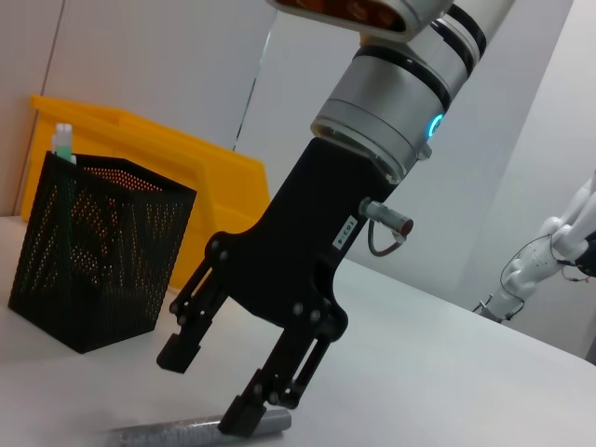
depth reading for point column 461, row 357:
595mm
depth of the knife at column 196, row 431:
299mm
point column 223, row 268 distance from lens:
282mm
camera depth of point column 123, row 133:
494mm
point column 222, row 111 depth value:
860mm
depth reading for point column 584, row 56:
2318mm
